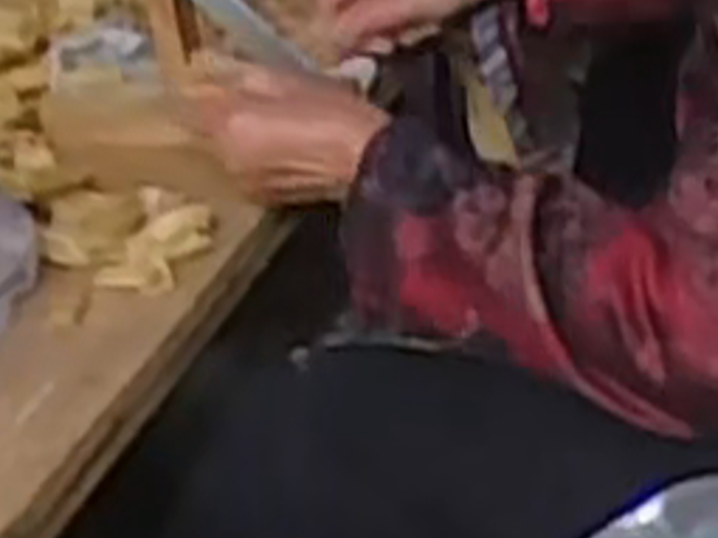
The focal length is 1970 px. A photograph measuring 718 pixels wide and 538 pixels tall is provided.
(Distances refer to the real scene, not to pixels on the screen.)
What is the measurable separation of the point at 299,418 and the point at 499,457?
9.1 cm

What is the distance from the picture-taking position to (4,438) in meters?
0.864

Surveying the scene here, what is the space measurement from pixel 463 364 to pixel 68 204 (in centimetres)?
24.4

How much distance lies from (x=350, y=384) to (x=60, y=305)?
0.149 meters

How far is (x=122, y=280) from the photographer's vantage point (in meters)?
0.964

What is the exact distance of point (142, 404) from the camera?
904 millimetres

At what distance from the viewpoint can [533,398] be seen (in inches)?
35.38

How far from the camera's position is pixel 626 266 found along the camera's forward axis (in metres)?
0.854

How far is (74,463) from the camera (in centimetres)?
85.3

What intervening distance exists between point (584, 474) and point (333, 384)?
0.119 metres

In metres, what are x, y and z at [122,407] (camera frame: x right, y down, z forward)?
(-0.105, 0.061, 0.884)

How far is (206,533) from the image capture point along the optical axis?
35.95 inches

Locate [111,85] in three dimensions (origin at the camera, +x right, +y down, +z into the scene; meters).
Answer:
(-0.138, -0.102, 1.106)

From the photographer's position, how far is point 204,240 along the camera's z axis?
38.72 inches

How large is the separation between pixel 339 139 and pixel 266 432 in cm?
16.9

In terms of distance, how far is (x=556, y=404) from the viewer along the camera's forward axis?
2.936 ft

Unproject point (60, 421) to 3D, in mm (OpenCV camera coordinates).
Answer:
(-131, 67, 871)

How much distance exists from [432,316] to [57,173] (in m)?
0.269
